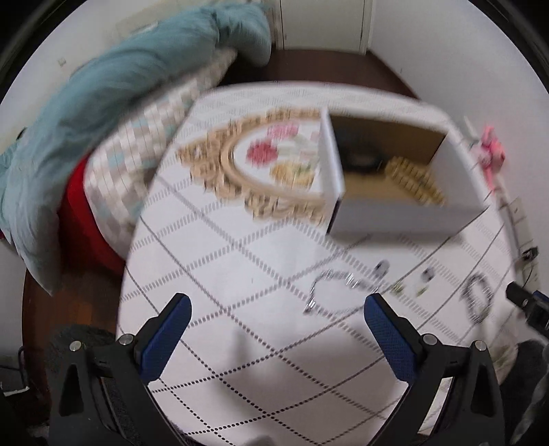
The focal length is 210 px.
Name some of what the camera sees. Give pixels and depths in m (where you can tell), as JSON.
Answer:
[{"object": "teal duvet", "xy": [103, 103]}, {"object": "wooden bead bracelet", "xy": [415, 180]}, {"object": "black band", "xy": [364, 160]}, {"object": "thin silver chain", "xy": [335, 286]}, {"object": "checked pillow", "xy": [144, 151], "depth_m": 0.284}, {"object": "thick silver chain bracelet", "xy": [477, 302]}]

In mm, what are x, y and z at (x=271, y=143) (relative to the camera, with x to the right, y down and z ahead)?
(-6, -123, 270)

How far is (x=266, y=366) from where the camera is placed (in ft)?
0.531

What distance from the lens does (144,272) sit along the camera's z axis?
0.671ft

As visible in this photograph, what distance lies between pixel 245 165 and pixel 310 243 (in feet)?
0.425

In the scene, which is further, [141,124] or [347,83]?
[347,83]

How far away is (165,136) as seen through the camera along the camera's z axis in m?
0.315

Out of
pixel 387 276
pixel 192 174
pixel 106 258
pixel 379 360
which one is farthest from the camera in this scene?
pixel 106 258

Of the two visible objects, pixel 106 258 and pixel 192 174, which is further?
pixel 106 258

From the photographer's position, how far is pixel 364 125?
20.2cm

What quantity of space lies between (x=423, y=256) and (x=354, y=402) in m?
0.169

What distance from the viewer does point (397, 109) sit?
30.3cm

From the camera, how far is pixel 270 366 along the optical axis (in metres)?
0.162

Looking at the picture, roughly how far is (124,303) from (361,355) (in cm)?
26.1

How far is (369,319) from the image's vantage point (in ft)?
0.331

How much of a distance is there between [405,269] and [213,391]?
22.8 cm

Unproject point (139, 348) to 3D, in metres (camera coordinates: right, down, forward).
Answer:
(-0.052, 0.043, 0.058)

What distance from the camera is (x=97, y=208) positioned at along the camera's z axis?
243 millimetres
